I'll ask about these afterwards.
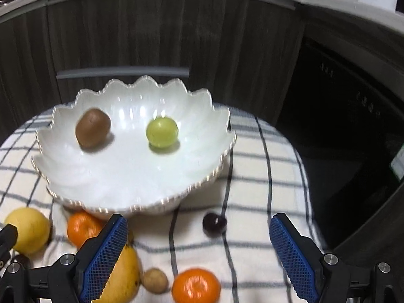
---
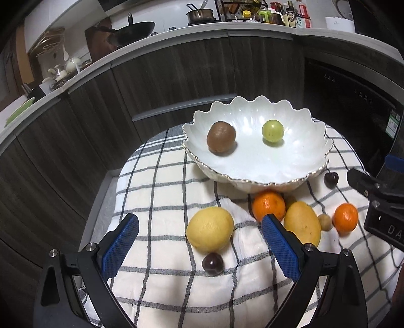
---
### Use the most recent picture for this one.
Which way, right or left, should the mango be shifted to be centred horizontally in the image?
left

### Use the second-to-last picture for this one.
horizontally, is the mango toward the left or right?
left

